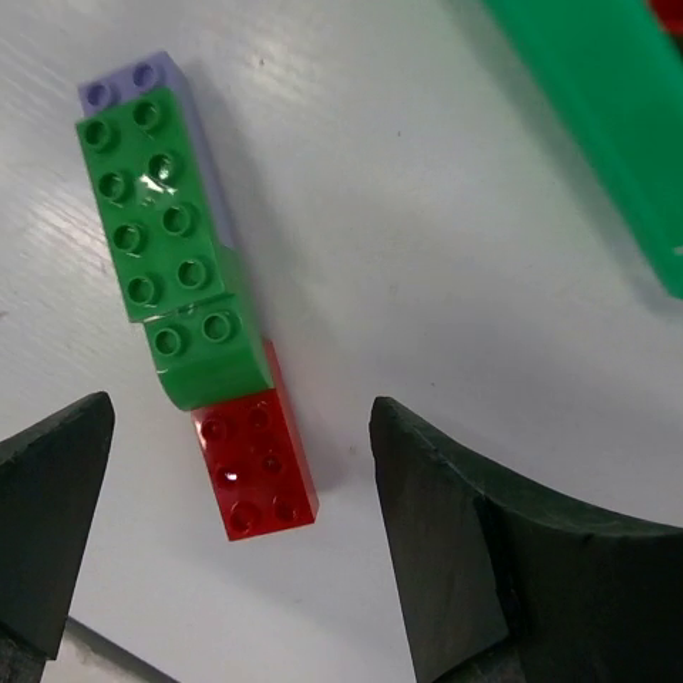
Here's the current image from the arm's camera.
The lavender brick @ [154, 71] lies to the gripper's left.
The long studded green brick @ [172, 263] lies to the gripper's left.
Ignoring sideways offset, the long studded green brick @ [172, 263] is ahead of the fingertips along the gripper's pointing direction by four centimetres.
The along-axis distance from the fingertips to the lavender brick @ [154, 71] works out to nine centimetres.
